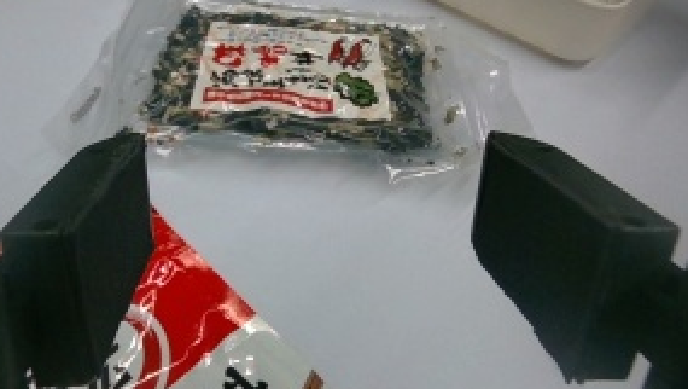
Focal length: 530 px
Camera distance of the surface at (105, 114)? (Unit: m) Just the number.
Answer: 0.297
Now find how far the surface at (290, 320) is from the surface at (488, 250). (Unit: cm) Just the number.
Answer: 14.6
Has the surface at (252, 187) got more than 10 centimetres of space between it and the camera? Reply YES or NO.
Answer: YES
